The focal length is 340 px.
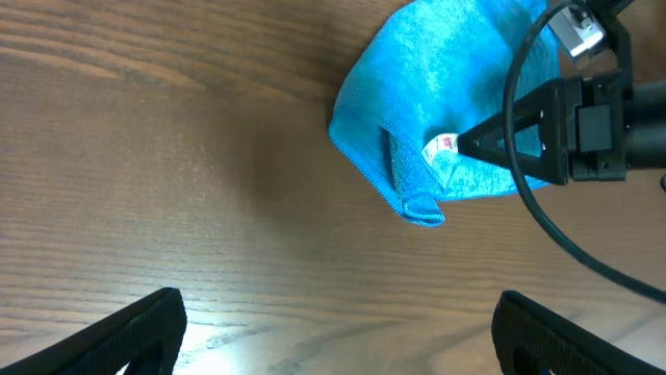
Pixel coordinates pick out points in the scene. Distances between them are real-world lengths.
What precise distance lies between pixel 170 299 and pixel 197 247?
6.80 inches

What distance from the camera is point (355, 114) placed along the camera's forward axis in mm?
266

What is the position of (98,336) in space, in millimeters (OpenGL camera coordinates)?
(-46, -29, -65)

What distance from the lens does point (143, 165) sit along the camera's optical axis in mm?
246

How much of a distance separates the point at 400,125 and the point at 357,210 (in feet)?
0.256

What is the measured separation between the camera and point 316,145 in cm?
28.1

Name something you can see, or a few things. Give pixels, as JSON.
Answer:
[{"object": "black cable", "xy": [531, 198]}]

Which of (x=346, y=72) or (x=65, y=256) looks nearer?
(x=65, y=256)

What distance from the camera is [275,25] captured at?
28.2 centimetres

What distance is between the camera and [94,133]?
0.240 meters

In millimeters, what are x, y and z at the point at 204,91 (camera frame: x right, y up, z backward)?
(-103, 76, -263)

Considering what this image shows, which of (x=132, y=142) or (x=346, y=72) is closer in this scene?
(x=132, y=142)

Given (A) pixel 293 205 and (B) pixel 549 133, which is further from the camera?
(A) pixel 293 205

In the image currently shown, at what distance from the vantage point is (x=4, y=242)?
220mm

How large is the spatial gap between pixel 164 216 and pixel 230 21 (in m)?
0.163

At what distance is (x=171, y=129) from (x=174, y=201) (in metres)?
0.054

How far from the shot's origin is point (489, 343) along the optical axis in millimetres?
304

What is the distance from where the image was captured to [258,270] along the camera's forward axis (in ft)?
0.853
